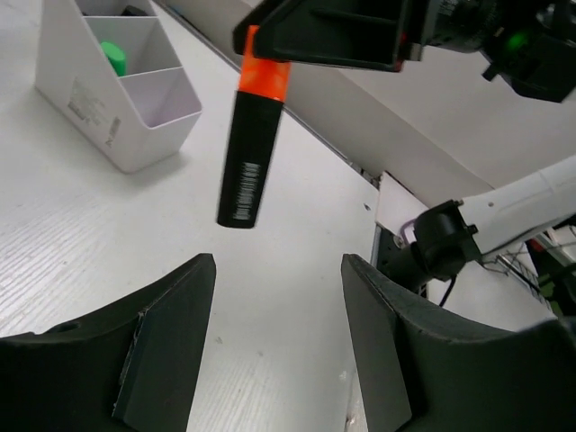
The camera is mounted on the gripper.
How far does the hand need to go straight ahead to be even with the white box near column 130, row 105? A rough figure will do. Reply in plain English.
The white box is 207 mm ahead.
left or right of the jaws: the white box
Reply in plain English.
The answer is left.
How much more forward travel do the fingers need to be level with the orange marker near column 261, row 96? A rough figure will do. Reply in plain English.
About 78 mm along the axis.
